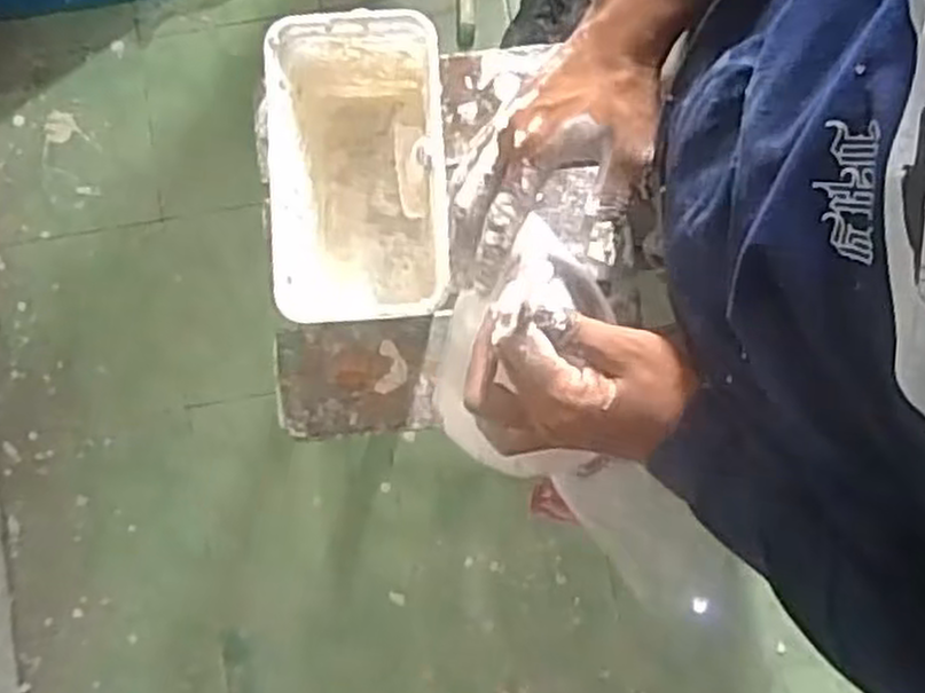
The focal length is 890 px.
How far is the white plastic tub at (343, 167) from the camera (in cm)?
63.2
